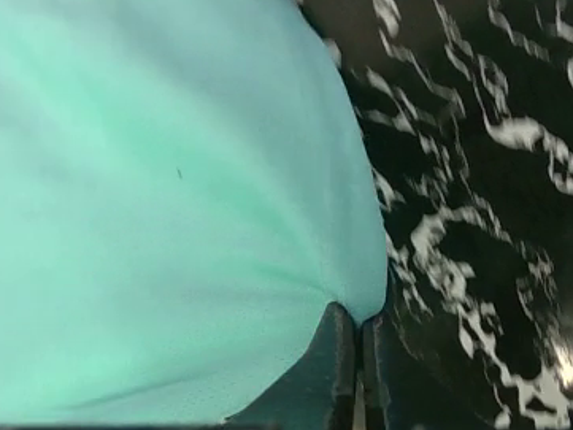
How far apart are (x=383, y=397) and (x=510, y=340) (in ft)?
0.94

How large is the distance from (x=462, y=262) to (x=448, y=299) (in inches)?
0.92

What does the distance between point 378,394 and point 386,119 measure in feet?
1.03

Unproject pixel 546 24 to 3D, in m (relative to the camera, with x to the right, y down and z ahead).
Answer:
(0.155, -0.114, 0.357)

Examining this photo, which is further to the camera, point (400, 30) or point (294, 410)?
point (400, 30)

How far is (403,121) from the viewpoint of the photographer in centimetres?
38.5

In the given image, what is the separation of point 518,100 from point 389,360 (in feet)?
0.97

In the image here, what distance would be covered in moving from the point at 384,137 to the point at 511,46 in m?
0.09

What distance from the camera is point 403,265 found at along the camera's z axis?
37.5 centimetres

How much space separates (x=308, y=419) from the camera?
81mm

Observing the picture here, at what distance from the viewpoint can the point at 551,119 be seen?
0.35m

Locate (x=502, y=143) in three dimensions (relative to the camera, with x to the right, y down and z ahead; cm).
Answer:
(12.9, -4.3, 36.0)

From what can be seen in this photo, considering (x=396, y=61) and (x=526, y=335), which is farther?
(x=396, y=61)

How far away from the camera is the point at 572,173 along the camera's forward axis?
1.123 ft

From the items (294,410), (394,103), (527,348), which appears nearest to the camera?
(294,410)

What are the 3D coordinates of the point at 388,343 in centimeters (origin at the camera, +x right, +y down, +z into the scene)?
(1.9, 2.4, 11.5)

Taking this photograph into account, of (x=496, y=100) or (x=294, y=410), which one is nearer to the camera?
(x=294, y=410)

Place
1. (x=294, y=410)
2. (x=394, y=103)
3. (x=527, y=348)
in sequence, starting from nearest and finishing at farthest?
(x=294, y=410) → (x=527, y=348) → (x=394, y=103)

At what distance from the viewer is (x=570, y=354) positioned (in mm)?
332

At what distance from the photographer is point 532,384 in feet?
1.11

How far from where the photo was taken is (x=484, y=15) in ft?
1.22

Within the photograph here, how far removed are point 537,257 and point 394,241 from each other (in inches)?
3.38

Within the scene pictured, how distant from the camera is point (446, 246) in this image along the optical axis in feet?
1.20
